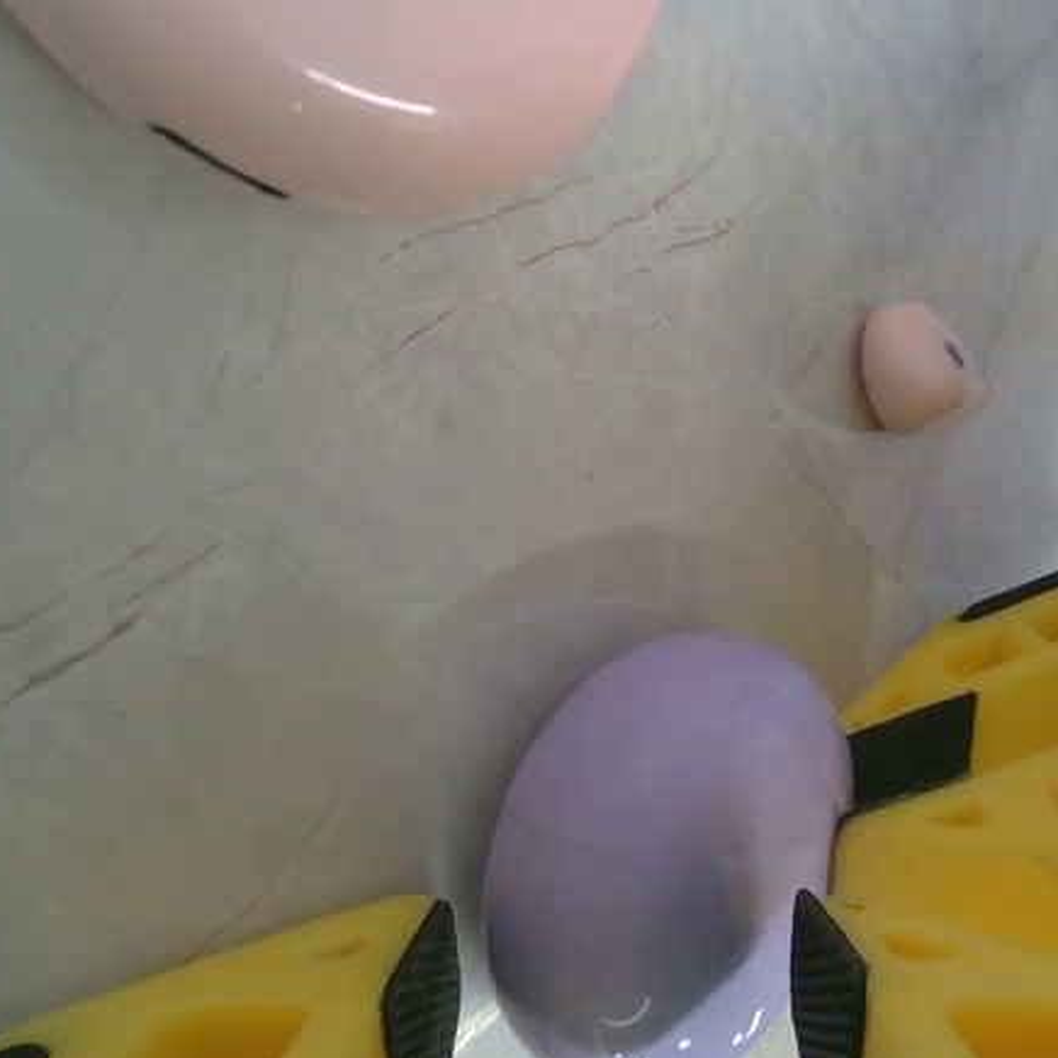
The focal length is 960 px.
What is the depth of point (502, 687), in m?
0.095
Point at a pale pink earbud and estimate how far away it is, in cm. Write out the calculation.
Pixel: (920, 378)
Edge pixels: (890, 307), (938, 416)
Size in pixels = sqrt((938 - 890)**2 + (416 - 307)**2) = 119 px
Physical size ~ 1.5 cm
Depth = focal length * physical size / size in pixels = 960 * 1.5 / 119 = 12.1 cm
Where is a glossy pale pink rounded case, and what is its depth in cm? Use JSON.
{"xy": [349, 103], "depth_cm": 5.6}
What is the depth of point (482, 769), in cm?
9.6
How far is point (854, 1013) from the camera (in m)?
0.071
